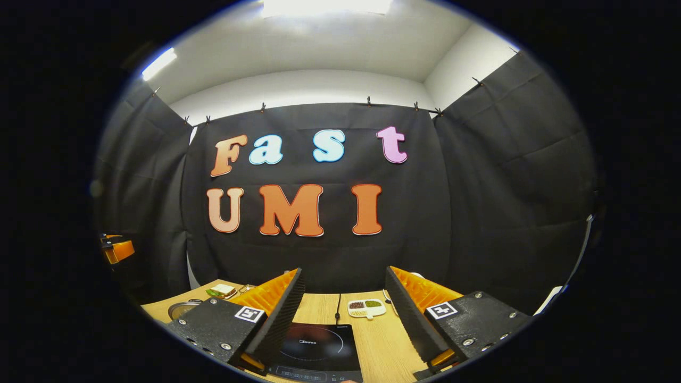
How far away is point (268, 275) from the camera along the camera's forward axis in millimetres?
832

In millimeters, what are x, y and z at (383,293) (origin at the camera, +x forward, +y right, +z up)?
(694, 206, -552)

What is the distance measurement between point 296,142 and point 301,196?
1.229ft

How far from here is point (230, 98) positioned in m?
1.42

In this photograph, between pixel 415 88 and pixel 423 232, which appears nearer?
pixel 423 232

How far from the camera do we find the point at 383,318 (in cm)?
47.2

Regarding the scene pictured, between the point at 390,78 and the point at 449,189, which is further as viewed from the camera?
the point at 390,78

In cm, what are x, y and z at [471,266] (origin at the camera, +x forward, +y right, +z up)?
(67.8, 74.5, -46.0)

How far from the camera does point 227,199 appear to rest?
86.9cm

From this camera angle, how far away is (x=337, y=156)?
0.95 meters

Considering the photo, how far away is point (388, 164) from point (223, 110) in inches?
76.59

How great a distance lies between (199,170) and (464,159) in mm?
1721

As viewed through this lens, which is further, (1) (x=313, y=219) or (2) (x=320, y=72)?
(2) (x=320, y=72)

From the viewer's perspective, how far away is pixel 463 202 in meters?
0.82

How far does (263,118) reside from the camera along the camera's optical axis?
3.196 ft

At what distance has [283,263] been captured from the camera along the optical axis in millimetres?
843

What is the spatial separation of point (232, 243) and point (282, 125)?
2.966 ft

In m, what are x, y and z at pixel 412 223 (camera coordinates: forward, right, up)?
(0.894, 0.401, -0.181)

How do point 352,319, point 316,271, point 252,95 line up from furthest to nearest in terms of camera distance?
point 252,95, point 316,271, point 352,319

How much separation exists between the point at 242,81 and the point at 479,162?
8.933 feet

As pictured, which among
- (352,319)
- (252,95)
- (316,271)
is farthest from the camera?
(252,95)

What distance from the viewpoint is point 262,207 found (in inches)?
34.74

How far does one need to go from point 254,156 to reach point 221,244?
0.67 meters
